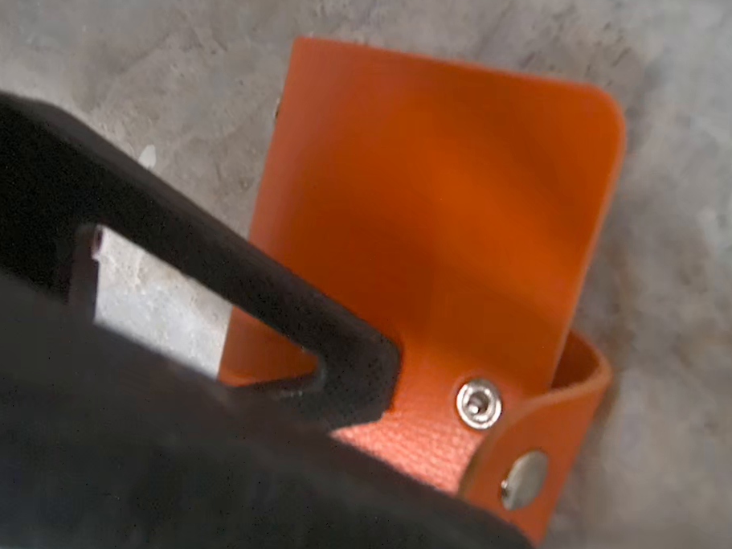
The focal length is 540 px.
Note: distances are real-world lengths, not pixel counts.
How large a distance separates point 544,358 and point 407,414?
29 mm

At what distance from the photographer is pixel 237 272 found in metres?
0.095

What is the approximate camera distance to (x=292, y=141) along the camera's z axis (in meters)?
0.116

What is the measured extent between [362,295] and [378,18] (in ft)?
0.190

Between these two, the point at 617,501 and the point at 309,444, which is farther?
the point at 617,501

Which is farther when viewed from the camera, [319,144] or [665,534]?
[319,144]

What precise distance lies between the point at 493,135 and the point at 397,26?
42 mm

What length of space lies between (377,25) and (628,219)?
0.218 ft

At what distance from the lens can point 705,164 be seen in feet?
0.287

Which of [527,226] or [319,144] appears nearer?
[527,226]

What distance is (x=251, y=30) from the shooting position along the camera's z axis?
0.143 meters

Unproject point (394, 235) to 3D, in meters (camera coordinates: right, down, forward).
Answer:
(0.005, -0.006, 0.102)

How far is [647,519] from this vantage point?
0.299ft

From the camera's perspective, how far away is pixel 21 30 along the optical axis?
0.677 feet

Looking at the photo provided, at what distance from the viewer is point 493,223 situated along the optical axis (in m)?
0.091

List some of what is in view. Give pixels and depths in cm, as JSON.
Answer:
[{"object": "card holder", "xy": [439, 206], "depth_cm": 9.7}]

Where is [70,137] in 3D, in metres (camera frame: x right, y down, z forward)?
(-0.046, -0.020, 0.088)

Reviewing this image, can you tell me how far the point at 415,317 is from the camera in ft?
0.329
